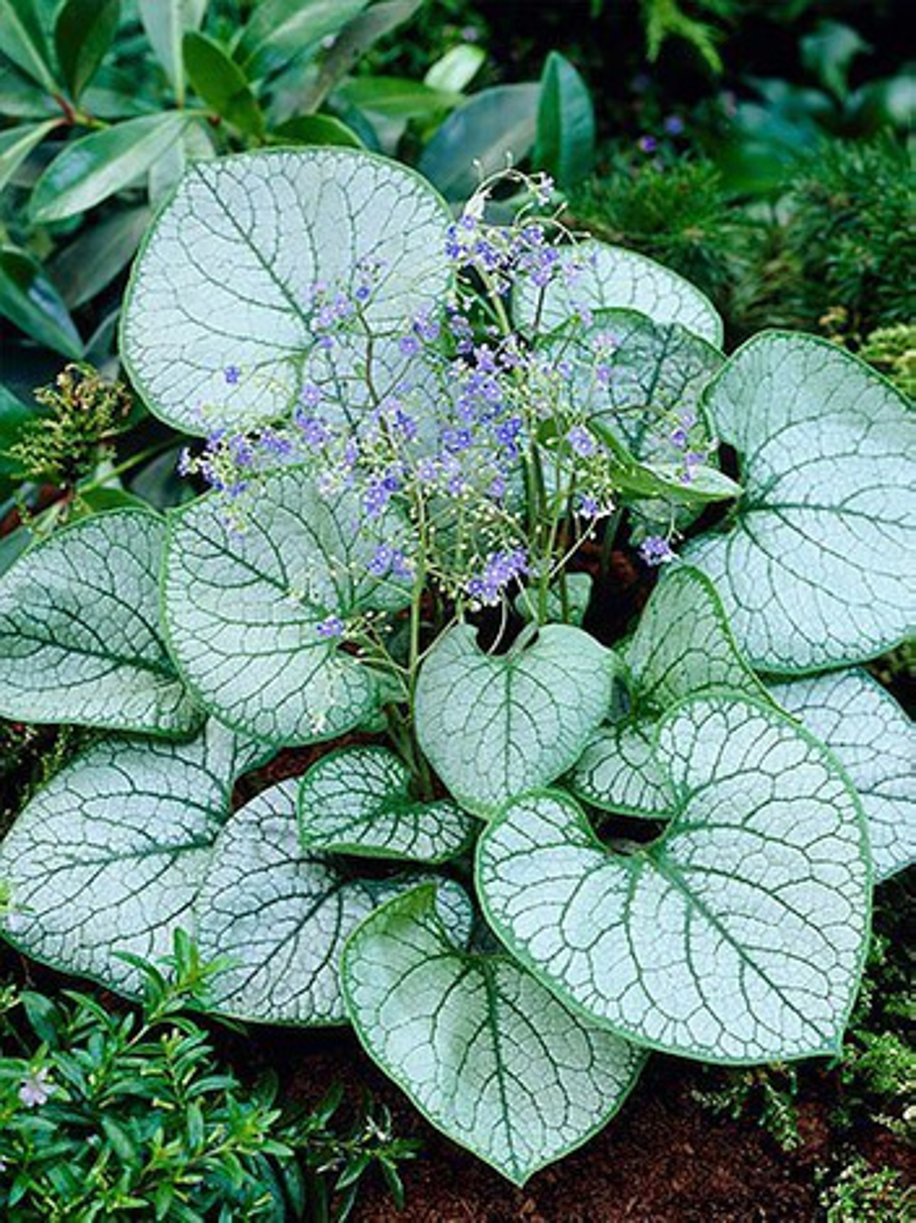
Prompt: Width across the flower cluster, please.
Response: 16.4 cm

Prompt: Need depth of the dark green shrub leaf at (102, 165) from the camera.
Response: 95.5 cm

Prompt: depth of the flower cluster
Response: 78.9 cm

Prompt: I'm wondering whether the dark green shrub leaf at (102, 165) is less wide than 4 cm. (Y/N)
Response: Y

